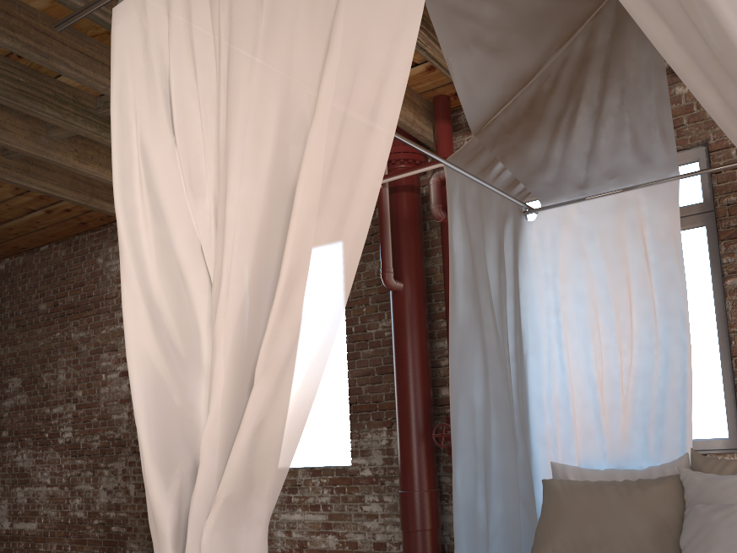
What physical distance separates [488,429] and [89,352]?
5747 mm

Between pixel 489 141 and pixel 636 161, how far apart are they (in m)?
0.70

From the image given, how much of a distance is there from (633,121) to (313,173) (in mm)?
2091

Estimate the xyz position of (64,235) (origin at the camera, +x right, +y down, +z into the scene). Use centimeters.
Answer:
(-319, -41, 803)

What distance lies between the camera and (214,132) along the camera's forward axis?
60.6 inches

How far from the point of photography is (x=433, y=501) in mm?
4768

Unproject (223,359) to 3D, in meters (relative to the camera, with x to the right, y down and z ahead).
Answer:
(-0.26, 0.15, 1.36)

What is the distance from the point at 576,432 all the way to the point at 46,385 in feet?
21.2

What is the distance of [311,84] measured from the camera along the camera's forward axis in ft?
4.58

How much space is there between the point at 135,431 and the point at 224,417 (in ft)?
20.0

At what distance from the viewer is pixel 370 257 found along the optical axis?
5.66 metres

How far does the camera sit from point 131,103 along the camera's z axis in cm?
163

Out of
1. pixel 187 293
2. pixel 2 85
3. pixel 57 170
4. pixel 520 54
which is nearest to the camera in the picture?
pixel 187 293

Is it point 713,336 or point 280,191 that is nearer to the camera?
point 280,191

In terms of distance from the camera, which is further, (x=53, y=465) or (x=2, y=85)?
(x=53, y=465)

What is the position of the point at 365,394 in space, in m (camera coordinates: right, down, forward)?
(-0.02, 0.88, 5.50)

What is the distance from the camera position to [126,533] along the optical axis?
22.6ft

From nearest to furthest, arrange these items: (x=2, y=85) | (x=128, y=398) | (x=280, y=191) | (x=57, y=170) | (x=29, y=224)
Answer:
(x=280, y=191), (x=2, y=85), (x=57, y=170), (x=128, y=398), (x=29, y=224)

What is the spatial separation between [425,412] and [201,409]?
354 centimetres

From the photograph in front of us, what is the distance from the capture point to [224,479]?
1.33m

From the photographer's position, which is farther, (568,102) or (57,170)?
(57,170)

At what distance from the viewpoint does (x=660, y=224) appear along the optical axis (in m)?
3.15

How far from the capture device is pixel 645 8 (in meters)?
1.06
